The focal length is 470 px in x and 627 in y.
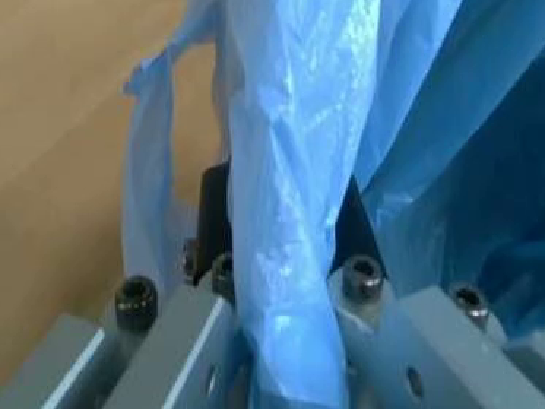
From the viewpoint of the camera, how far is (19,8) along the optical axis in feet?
1.766

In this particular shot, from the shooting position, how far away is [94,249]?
1.509ft

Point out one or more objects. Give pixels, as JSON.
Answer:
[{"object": "bag", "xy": [294, 241]}]

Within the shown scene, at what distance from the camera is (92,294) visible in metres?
0.444

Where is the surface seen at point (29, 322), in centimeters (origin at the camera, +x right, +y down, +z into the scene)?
(-22.5, 8.2, 42.5)

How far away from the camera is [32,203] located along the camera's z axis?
0.462 m

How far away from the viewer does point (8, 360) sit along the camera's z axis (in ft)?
1.348

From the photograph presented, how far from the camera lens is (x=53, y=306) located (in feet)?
1.423

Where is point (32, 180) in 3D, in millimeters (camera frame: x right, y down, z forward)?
(-250, -18, 470)

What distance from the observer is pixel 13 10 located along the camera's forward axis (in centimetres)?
53.4

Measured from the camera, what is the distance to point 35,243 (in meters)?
0.450
